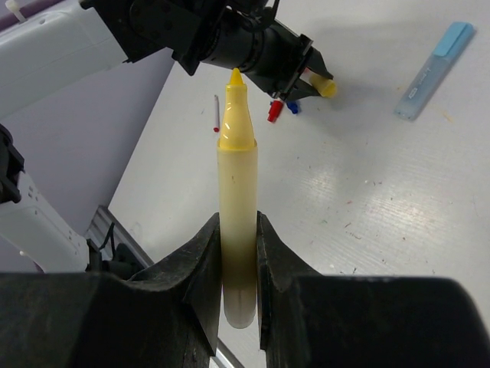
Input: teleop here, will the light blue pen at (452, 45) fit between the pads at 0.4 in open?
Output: Nope
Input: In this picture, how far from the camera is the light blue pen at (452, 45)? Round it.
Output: 32 cm, roughly.
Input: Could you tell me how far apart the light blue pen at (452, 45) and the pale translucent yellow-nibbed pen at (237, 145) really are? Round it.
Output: Looks like 34 cm.
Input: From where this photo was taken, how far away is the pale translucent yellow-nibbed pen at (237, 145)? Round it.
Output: Depth: 10 cm.
